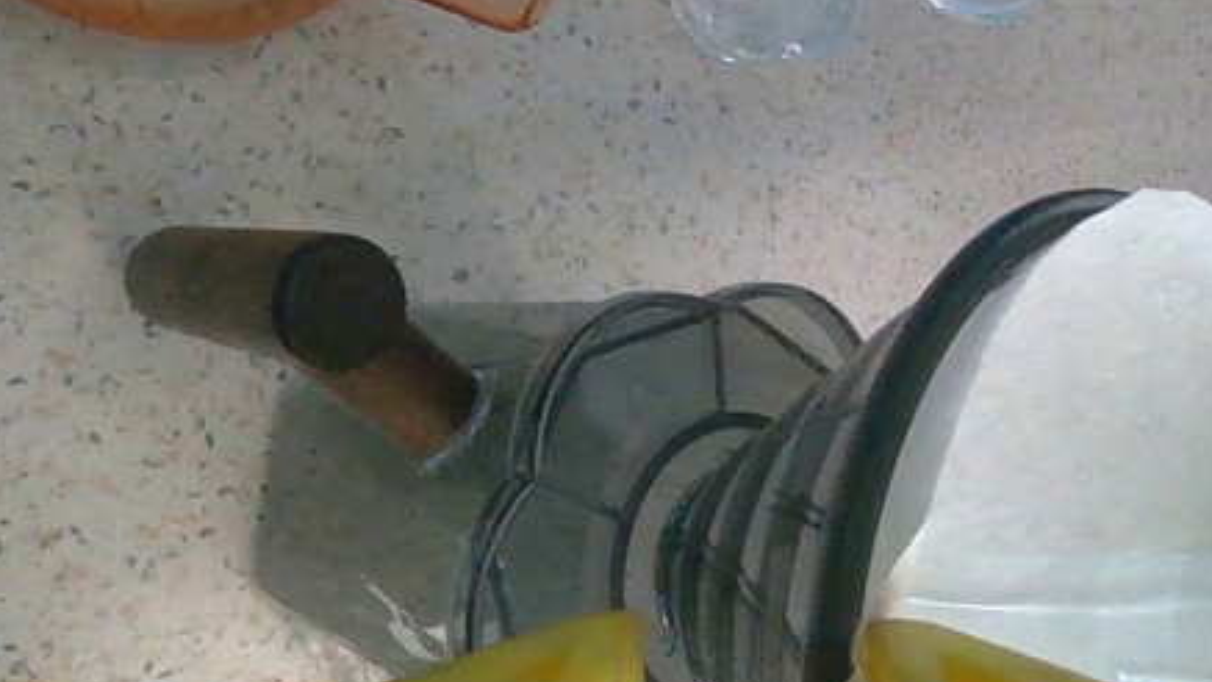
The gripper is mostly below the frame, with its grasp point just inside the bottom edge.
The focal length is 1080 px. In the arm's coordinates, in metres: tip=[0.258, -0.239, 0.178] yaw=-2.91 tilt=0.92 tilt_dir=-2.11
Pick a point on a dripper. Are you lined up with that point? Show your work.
Dripper: pixel (780, 530)
Where the gripper would land, going straight down: (752, 675)
Offset right in the image ≈ 0.011 m
Offset up in the image ≈ 0.011 m
Image right, in the arm's axes = (cos(yaw), sin(yaw)) = (cos(-2.91), sin(-2.91)) = (-0.973, -0.230)
Image up, in the arm's axes = (-sin(yaw), cos(yaw)) = (0.230, -0.973)
Move = offset right * image right + offset up * image up = 0.011 * (-0.973, -0.230) + 0.011 * (0.230, -0.973) = (-0.008, -0.013) m
Target = tip + move = (0.258, -0.239) + (-0.008, -0.013) = (0.250, -0.252) m
Length of the move = sqrt((-0.008)^2 + (-0.013)^2) = 0.015 m
Lined up (within 0.02 m)? 0.015 < 0.02, so yes
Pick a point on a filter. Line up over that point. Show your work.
Filter: pixel (1141, 406)
Where the gripper would land, going straight down: (752, 675)
Offset right in the image ≈ 0.063 m
Offset up in the image ≈ 0.024 m
Image right, in the arm's axes = (cos(yaw), sin(yaw)) = (cos(-2.91), sin(-2.91)) = (-0.973, -0.230)
Image up, in the arm's axes = (-sin(yaw), cos(yaw)) = (0.230, -0.973)
Move = offset right * image right + offset up * image up = 0.063 * (-0.973, -0.230) + 0.024 * (0.230, -0.973) = (-0.056, -0.038) m
Target = tip + move = (0.258, -0.239) + (-0.056, -0.038) = (0.202, -0.277) m
Length of the move = sqrt((-0.056)^2 + (-0.038)^2) = 0.068 m
Lined up already (within 0.02 m)? 0.068 >= 0.02, so no
